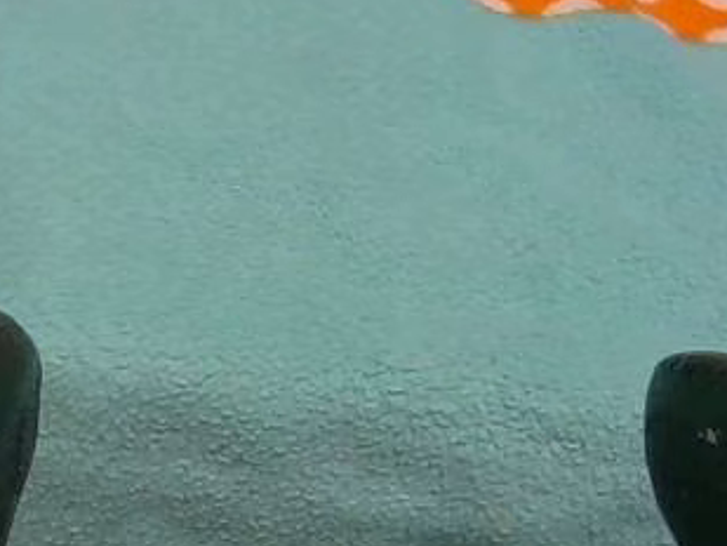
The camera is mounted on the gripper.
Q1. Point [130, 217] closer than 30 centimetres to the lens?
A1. Yes

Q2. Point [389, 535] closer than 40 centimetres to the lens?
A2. Yes

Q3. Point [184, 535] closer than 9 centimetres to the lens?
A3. No

